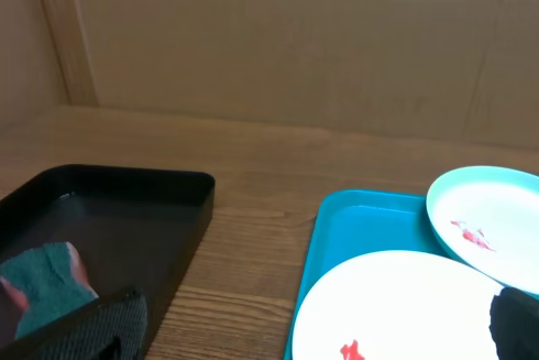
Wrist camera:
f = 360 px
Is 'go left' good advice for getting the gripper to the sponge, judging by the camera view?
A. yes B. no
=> A.
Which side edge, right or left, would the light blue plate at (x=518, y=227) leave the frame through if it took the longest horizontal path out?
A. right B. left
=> B.
